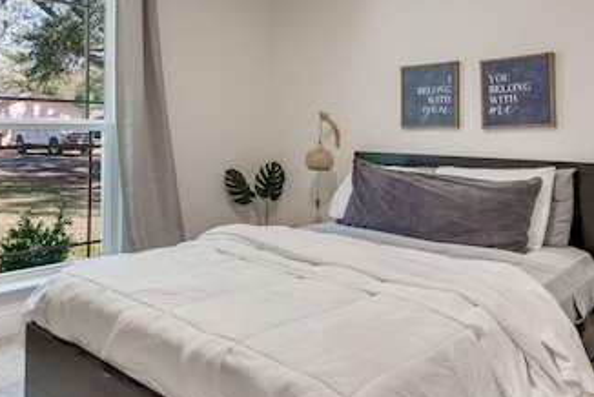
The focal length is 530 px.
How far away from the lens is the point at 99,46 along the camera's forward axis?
3.40 metres

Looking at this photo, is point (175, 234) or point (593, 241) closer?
point (593, 241)

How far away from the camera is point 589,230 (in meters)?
2.66

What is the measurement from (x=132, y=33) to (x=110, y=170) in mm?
882

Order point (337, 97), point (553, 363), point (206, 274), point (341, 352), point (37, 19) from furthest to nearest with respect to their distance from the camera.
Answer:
point (337, 97) > point (37, 19) > point (206, 274) > point (553, 363) > point (341, 352)

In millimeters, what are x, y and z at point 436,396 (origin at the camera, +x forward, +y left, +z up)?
(1332, -339, -469)

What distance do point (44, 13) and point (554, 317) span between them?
10.2 feet

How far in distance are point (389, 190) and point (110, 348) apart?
1.68 metres

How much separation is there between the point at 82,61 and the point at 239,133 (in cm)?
126

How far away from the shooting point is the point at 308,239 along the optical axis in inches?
98.1

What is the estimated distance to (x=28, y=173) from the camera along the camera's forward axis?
3239 mm

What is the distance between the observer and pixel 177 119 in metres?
3.74

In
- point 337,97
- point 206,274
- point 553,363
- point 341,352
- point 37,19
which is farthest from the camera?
point 337,97

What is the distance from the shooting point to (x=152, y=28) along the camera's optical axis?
338 cm

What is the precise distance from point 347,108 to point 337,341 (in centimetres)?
254

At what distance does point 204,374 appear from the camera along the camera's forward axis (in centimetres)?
147

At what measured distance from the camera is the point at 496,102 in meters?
2.99

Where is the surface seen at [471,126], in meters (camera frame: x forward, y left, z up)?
(3.14, -1.05, 0.44)

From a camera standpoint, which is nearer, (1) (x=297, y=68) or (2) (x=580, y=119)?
(2) (x=580, y=119)

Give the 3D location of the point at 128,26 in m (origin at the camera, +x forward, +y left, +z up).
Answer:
(3.27, 1.04, 1.08)

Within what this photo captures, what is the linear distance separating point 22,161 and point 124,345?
1.94m

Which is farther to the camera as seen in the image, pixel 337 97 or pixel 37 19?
pixel 337 97

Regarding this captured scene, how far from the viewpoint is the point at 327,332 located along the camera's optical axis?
4.95 feet
